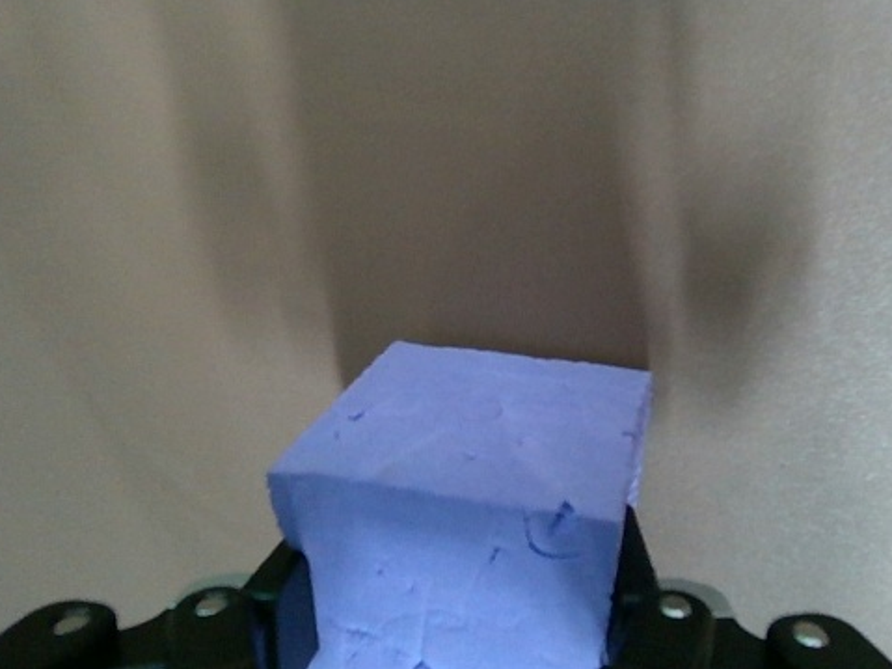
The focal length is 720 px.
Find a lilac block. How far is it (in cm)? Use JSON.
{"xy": [459, 491], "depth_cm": 11.8}
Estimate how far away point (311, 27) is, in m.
0.161
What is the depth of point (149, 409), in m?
0.217
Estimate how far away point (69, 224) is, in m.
0.202
